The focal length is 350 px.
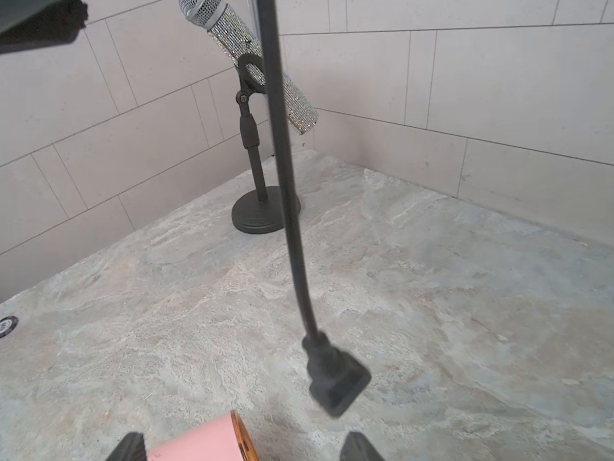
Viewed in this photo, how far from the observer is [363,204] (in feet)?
1.87

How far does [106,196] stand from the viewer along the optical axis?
2.078 feet

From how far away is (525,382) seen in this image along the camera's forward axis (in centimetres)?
33.1

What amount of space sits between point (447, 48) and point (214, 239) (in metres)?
0.41

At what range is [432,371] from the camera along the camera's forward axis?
34.4cm

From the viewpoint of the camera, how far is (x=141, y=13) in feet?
1.93

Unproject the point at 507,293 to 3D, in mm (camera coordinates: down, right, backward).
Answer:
(63, 204, -408)

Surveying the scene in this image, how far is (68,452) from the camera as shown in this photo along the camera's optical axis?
30.2cm

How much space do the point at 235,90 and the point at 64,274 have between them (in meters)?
0.49

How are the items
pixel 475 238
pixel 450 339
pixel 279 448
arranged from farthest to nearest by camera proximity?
1. pixel 475 238
2. pixel 450 339
3. pixel 279 448

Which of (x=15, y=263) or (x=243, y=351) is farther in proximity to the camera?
(x=15, y=263)

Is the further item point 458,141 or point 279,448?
point 458,141

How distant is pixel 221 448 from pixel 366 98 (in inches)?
21.88

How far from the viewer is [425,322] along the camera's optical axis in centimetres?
38.7

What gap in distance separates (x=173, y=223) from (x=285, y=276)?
273 mm

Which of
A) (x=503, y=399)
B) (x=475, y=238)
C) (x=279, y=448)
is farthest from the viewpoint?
(x=475, y=238)

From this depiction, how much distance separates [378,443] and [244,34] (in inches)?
17.42

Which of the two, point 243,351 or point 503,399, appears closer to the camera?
point 503,399

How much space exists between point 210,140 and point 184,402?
0.55m

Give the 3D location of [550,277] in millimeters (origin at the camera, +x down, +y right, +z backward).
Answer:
(48, 249, -419)

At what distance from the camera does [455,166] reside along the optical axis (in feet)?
1.86

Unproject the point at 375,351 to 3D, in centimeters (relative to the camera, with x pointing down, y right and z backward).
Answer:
(11.5, 6.5, -36.5)

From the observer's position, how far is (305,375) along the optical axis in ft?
1.15
